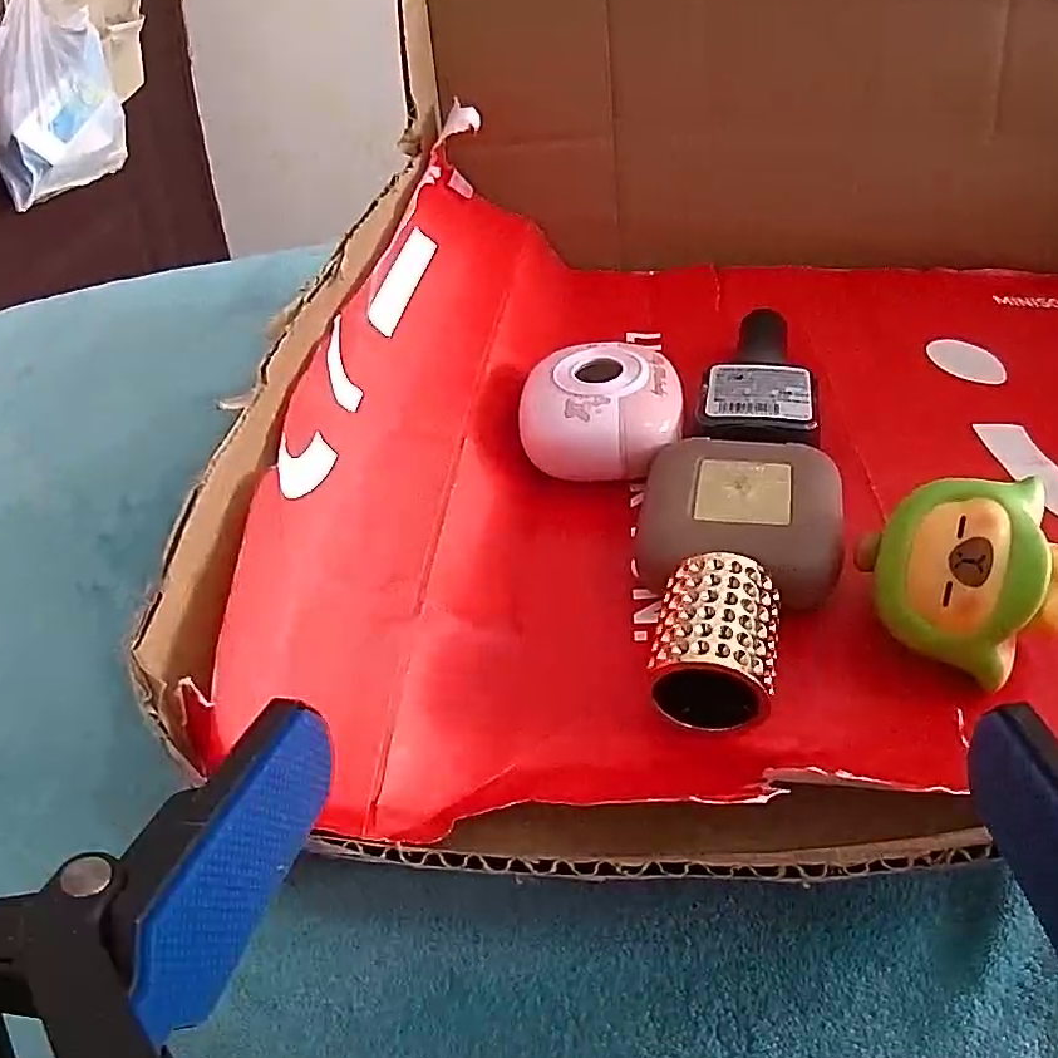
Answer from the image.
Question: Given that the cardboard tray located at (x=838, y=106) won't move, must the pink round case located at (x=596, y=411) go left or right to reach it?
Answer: Right

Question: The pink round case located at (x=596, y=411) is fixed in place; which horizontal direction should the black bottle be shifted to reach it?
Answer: Left

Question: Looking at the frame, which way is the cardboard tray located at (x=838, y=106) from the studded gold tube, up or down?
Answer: Up

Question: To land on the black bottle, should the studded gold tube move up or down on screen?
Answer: Up

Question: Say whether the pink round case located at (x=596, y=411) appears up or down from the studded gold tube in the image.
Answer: Up

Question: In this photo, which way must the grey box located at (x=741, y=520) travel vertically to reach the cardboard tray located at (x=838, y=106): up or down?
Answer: Up

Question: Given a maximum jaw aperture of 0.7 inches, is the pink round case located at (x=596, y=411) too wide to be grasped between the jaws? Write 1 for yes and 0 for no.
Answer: 1

